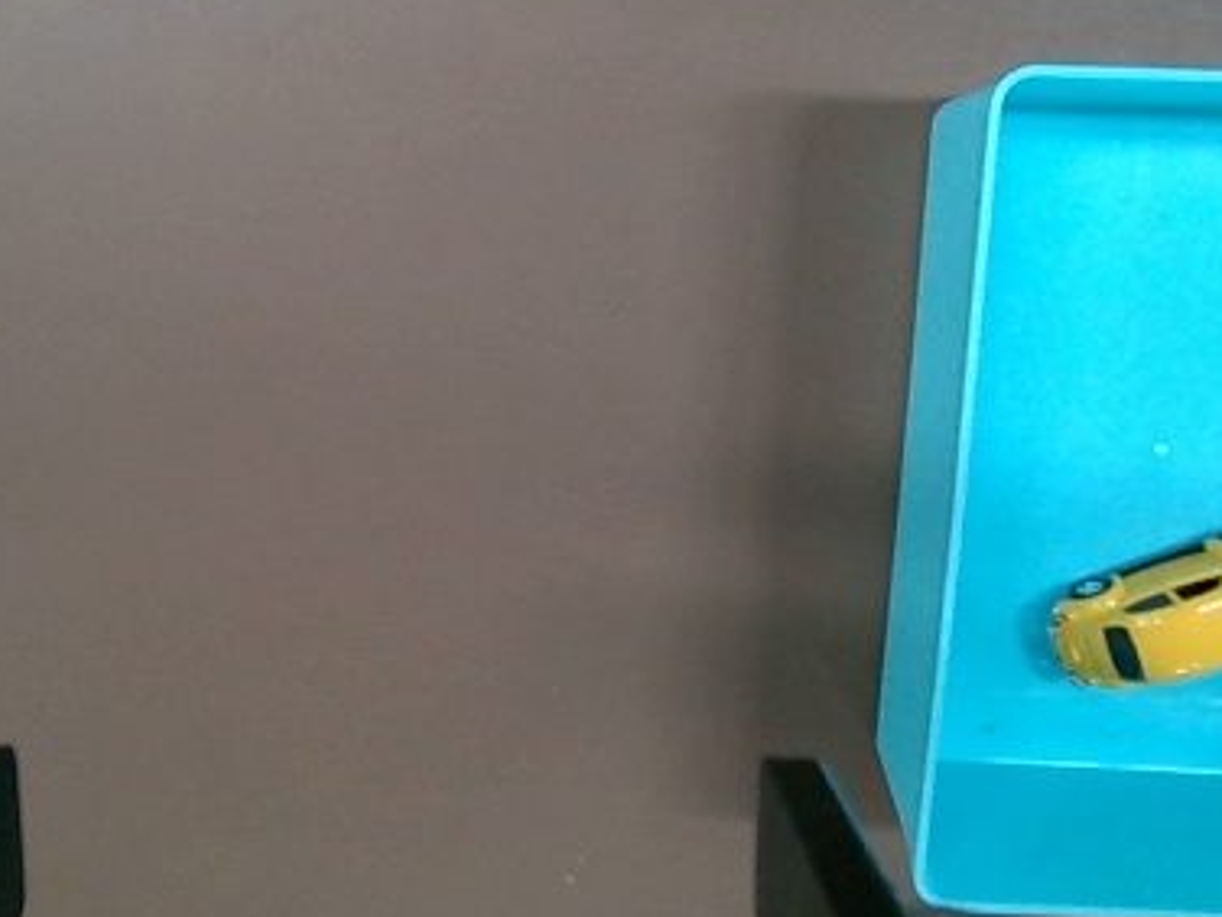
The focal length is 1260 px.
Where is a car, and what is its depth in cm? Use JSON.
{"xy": [1184, 612], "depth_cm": 52.6}
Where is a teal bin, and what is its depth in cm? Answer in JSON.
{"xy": [1213, 304], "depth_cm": 53.8}
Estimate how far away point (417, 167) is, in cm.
55.0
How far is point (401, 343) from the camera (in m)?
0.563
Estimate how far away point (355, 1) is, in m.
0.541
